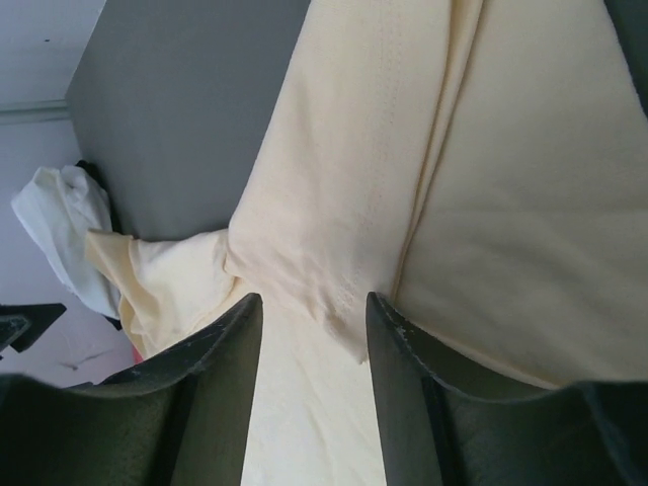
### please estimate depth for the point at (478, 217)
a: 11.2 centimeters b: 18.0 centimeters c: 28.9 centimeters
a

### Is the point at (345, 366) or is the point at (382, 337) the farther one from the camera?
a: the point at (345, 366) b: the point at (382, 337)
a

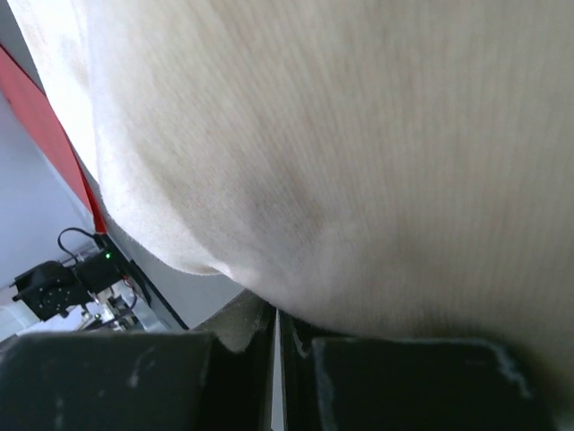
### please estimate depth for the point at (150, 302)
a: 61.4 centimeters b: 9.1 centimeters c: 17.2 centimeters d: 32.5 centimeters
a

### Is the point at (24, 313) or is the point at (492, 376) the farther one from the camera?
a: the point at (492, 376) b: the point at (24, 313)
b

